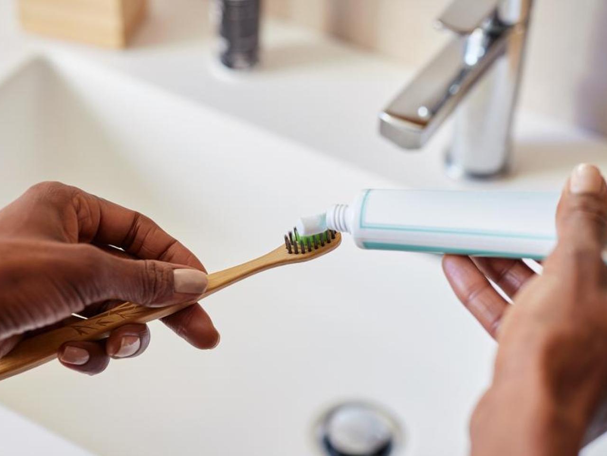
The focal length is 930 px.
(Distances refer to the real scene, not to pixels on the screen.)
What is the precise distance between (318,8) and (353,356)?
1.18 feet

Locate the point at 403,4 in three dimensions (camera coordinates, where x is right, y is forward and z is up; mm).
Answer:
(93, 857, 206)

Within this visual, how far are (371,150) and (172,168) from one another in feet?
0.58

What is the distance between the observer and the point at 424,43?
2.85 ft

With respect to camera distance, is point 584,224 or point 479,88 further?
point 479,88

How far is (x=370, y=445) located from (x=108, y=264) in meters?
0.29

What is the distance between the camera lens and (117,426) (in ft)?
2.15

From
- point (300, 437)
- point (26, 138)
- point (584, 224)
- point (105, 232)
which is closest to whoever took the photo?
point (584, 224)

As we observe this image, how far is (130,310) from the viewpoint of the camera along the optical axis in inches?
21.4

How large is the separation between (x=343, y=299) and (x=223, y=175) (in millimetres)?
152

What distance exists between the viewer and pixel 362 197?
531 millimetres

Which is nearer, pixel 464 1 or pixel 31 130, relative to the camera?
pixel 464 1

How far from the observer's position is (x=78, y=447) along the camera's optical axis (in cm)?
56

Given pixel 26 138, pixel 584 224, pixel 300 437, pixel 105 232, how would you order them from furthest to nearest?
pixel 26 138 → pixel 300 437 → pixel 105 232 → pixel 584 224

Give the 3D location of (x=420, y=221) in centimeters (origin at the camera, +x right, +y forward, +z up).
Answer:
(6, 51, 0)

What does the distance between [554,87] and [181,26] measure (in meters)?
0.37

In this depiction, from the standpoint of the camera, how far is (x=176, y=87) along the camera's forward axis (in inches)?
33.4

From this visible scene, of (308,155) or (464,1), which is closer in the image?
(464,1)

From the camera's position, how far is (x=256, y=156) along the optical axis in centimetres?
81

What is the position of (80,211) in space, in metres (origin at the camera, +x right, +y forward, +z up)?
(-0.14, 0.57, 0.01)

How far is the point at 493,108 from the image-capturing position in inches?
29.2

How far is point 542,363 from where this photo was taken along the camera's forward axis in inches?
16.1

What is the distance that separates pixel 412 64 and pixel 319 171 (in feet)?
0.58
